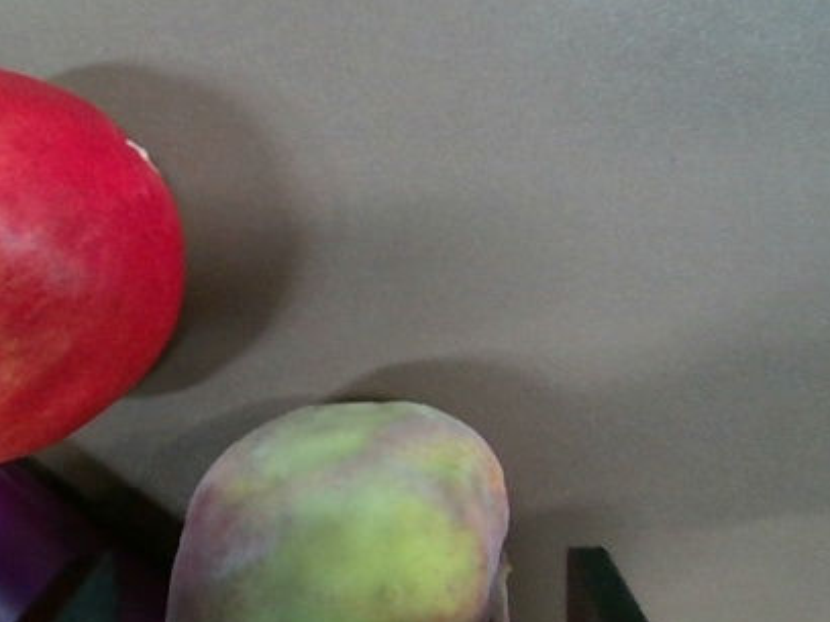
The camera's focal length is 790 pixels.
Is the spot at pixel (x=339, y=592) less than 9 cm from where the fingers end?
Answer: yes
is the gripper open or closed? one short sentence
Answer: the gripper looks open, with its dark fingers spread apart at the bottom edge.
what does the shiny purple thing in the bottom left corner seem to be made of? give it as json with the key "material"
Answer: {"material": "plastic"}
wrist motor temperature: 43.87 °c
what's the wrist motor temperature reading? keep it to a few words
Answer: 43.87 °c
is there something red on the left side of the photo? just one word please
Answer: yes
